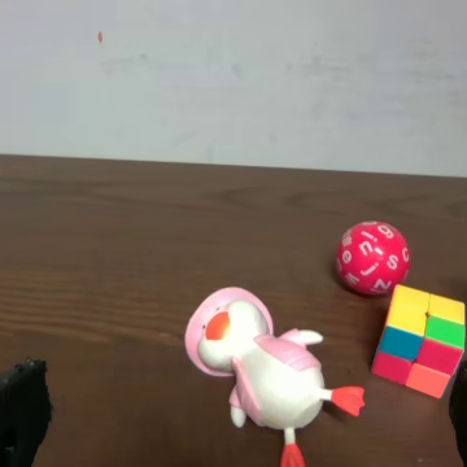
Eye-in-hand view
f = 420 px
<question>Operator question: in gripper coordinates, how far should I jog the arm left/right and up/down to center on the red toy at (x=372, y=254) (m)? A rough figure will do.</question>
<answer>It's 0.10 metres right and 0.09 metres down.</answer>
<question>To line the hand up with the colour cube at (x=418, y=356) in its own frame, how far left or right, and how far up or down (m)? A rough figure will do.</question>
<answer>Move 0.12 metres right and 0.12 metres down.</answer>
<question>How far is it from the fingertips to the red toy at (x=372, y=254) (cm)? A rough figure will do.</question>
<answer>Distance is 27 centimetres.</answer>
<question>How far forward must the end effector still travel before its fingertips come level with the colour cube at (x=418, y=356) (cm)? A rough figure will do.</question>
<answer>14 centimetres more.</answer>
